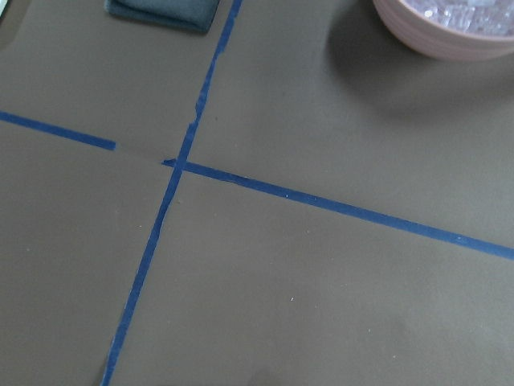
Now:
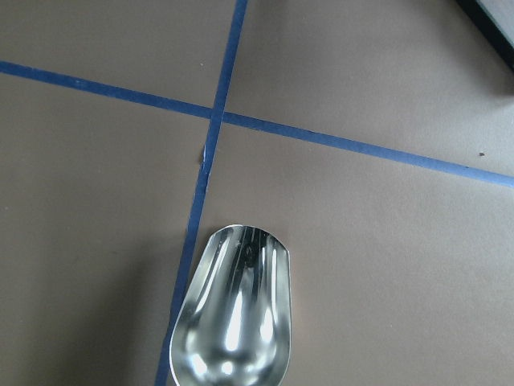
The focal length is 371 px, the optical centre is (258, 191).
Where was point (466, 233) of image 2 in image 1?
out of view
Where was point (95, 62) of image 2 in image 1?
[479, 222]
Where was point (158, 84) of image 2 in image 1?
out of view
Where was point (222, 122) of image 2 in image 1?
out of view
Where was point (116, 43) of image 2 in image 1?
[497, 205]
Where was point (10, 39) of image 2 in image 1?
[402, 198]
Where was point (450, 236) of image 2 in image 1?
out of view
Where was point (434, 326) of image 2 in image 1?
out of view
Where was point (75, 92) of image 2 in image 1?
[461, 250]
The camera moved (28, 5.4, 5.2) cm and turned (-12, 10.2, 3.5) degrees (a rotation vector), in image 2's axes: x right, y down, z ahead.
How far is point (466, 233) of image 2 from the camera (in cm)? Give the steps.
Same point in image 1: out of view, so can't triangulate
Estimated depth ~ 36.0 cm
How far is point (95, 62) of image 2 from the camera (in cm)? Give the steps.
Same point in image 1: (479, 222)
Lens distortion: small
With the camera's turn undone = (479, 222) rotated by (12, -10.2, -3.5) degrees = (398, 134)
Parallax in x = 398 - 95 = 303 px
Pixels from centre = 398 - 258 = 140 px
Depth = (focal length * move right - pixels from centre * move ahead) / parallax = (371 * 28 - 140 * 5.2) / 303 = (10388 - 728) / 303 = 9660 / 303 = 31.9 cm
